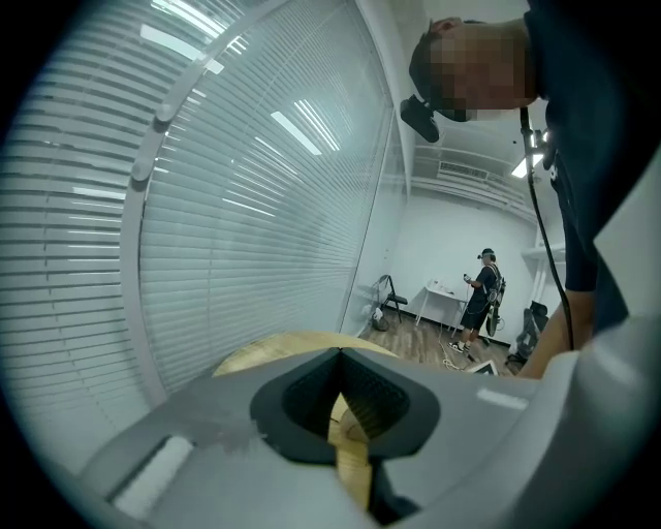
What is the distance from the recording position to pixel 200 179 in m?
0.221

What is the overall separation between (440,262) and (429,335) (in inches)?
56.78

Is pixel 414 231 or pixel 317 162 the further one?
pixel 414 231

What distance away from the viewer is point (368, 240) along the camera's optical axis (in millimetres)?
1227

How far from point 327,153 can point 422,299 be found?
328.4 cm

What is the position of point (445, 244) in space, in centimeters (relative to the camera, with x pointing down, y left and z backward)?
(-47.6, -224.2, -276.0)

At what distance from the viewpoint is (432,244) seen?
287.1 centimetres

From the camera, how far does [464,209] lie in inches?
100.11

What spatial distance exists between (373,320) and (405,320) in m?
0.952

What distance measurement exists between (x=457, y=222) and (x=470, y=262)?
86.0 cm

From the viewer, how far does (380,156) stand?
98.5 cm

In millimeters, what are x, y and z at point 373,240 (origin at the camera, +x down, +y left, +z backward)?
(-246, -343, -1357)

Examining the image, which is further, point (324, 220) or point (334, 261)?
point (334, 261)

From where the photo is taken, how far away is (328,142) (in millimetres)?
500

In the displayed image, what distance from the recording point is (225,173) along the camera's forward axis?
0.260 m

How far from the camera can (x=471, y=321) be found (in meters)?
1.819

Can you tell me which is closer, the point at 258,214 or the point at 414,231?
the point at 258,214
